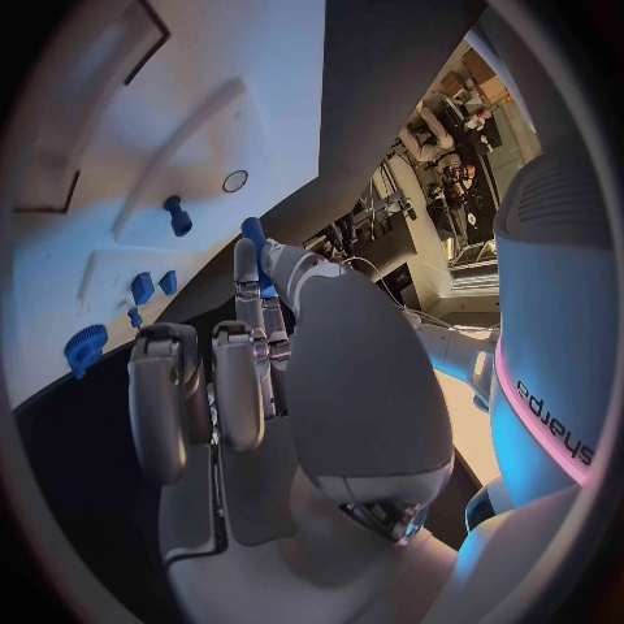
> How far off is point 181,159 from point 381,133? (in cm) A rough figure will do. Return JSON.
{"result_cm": 24}
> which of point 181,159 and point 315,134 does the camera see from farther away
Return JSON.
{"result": "point 315,134"}
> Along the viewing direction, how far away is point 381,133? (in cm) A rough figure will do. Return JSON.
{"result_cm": 18}
